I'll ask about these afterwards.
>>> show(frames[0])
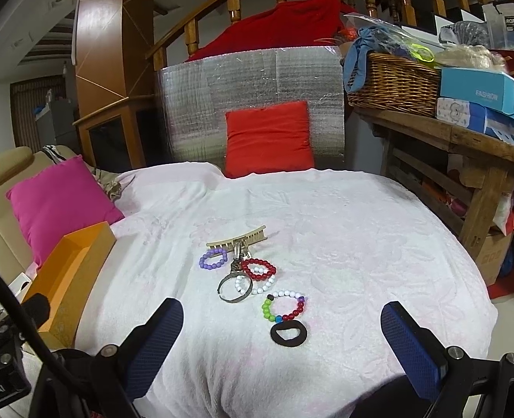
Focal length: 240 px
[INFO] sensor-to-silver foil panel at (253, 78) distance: 108.2 cm
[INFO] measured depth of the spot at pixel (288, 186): 78.1 cm
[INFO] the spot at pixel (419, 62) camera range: 56.4 cm
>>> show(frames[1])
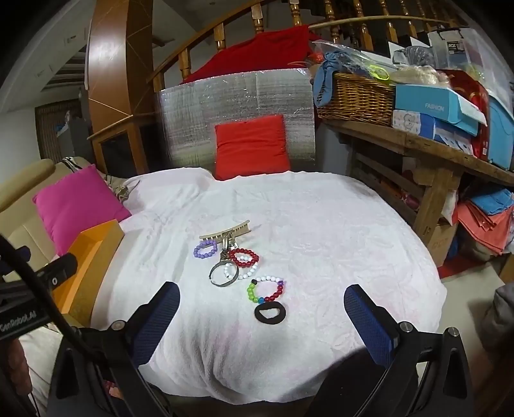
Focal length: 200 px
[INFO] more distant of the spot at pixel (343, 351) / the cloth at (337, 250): the cloth at (337, 250)
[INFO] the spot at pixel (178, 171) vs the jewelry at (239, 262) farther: the spot at pixel (178, 171)
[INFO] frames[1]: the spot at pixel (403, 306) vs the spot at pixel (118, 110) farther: the spot at pixel (118, 110)
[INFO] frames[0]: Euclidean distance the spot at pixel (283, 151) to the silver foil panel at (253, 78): 43.9 cm
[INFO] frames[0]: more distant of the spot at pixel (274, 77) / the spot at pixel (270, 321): the spot at pixel (274, 77)
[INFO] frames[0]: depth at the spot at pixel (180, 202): 77.5 cm
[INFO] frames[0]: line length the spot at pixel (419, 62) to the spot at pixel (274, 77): 69.9 cm
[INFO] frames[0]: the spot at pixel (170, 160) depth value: 133.9 cm
